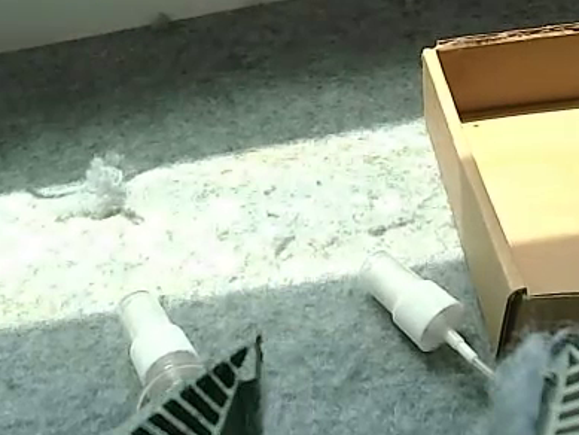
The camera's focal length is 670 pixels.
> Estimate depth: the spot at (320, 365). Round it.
Somewhere near 26 cm.
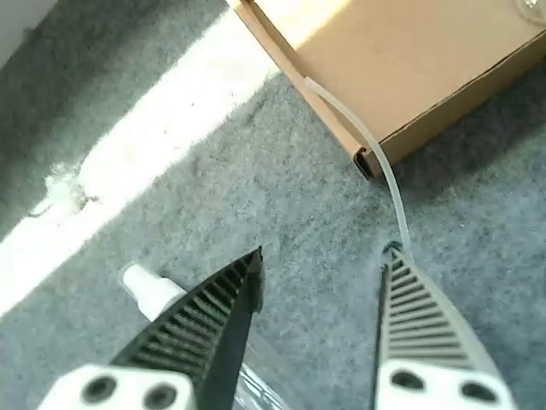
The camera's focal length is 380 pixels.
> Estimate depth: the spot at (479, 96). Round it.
Somewhere near 17 cm.
